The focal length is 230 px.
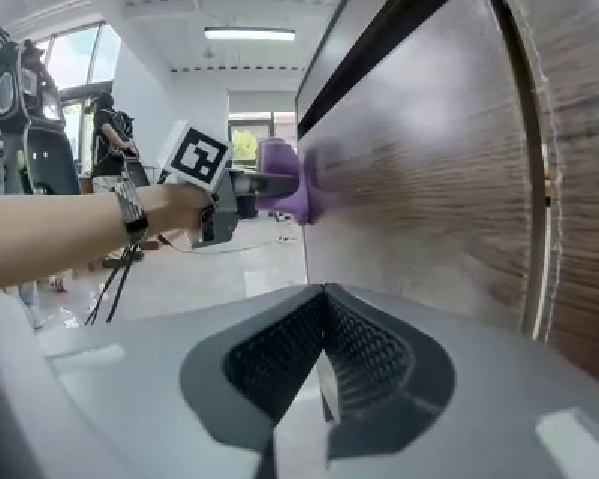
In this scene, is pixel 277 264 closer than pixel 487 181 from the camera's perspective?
No

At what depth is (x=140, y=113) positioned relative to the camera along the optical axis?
3148 mm

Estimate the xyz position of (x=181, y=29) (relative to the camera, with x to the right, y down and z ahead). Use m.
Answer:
(-1.838, -2.861, 2.203)

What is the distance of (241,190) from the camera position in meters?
0.307

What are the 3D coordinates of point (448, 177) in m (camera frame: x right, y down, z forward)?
(0.068, -0.025, 0.089)

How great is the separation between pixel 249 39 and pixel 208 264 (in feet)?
11.003

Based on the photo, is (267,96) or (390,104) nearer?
(390,104)

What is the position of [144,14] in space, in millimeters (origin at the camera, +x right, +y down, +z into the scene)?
(-2028, -2511, 1604)

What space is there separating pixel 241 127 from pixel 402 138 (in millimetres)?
4766

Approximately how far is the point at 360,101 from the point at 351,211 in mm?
101

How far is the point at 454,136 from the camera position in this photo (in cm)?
7.8

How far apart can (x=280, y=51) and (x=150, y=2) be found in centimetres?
223.5

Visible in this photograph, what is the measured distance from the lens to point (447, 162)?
8.7 cm

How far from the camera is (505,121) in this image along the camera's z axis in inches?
2.10

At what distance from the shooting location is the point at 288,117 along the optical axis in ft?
13.861

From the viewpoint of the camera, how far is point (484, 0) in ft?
0.121

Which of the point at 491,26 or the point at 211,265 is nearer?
the point at 491,26

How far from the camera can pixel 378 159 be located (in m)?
0.145

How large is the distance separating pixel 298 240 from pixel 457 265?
2.360 meters

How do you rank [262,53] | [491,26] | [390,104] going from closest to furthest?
[491,26] → [390,104] → [262,53]

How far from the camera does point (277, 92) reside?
4020mm

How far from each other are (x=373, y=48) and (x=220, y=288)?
1.527 meters

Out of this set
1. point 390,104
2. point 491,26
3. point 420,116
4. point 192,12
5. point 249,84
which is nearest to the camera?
point 491,26
